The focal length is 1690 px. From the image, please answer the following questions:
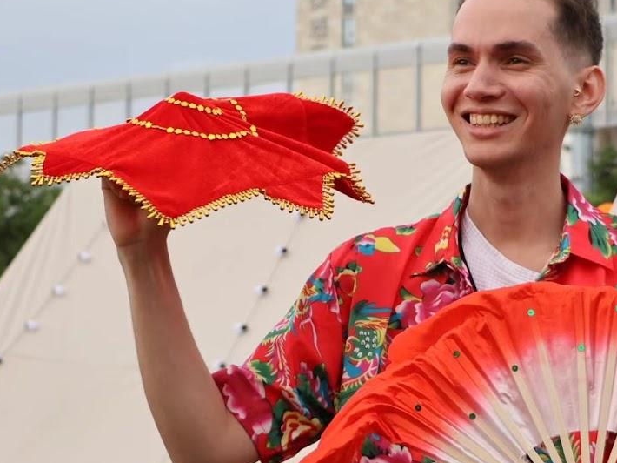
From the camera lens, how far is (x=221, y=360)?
29.6ft

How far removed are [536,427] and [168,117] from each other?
2.13 ft

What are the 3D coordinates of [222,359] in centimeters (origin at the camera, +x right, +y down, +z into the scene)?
(-46, 69, 915)

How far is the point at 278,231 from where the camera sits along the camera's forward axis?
969 cm

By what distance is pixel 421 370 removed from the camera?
1.91 metres

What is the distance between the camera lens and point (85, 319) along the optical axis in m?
9.96

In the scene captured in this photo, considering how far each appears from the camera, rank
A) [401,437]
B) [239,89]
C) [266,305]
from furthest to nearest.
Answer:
[239,89] > [266,305] > [401,437]

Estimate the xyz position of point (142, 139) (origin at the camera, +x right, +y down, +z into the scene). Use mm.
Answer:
(-210, -116, 2151)

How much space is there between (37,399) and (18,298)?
2.85 ft

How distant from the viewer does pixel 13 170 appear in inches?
1386

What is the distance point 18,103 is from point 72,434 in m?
37.4

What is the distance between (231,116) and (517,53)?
387mm

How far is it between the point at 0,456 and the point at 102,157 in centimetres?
764

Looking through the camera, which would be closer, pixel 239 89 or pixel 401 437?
pixel 401 437

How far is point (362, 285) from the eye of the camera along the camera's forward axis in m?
2.22

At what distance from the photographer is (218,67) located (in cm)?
4303

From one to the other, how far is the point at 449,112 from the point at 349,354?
344 mm

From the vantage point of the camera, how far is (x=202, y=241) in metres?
9.99

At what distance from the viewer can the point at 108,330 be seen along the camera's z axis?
9838mm

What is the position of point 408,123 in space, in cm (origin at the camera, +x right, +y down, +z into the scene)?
(239, -260, 4049)

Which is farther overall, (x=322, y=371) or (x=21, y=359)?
(x=21, y=359)

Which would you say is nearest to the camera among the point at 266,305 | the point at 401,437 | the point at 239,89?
the point at 401,437

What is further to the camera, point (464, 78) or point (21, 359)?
point (21, 359)
